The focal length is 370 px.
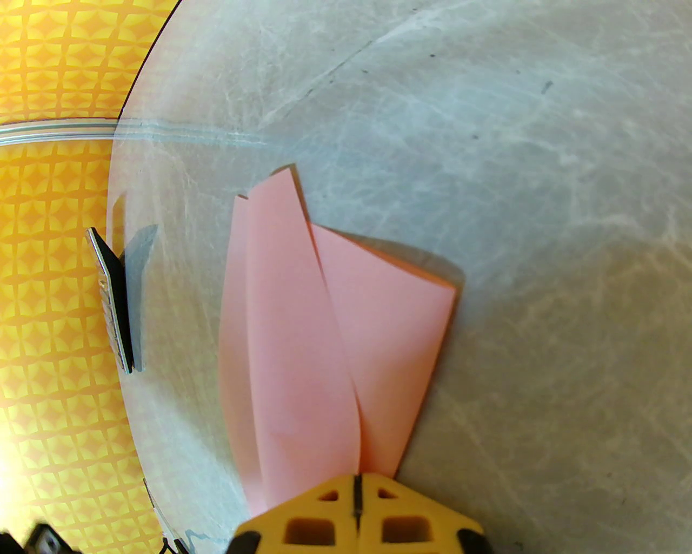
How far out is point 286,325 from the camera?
0.357 feet

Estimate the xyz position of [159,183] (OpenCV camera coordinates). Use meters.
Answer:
(-0.138, -0.082, 0.219)

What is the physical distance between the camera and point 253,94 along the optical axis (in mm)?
119

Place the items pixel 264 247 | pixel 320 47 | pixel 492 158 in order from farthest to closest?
pixel 264 247
pixel 320 47
pixel 492 158

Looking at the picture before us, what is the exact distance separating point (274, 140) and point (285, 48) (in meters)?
0.037

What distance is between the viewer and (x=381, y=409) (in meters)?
0.084

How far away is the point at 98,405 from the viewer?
0.548 metres

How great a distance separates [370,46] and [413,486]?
0.113 metres

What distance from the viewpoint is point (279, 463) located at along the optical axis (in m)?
0.123

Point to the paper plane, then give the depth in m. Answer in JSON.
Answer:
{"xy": [324, 335], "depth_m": 0.097}

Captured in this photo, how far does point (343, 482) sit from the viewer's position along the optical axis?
0.265 feet

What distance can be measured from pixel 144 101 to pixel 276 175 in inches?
12.65

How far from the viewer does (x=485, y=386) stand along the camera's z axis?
0.066 meters

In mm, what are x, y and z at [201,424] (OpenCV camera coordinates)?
(-89, 74, 190)

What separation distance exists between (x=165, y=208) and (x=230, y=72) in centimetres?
10.8

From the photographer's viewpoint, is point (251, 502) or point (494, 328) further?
point (251, 502)

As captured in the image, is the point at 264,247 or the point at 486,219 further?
the point at 264,247

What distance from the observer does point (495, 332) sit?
6.4cm
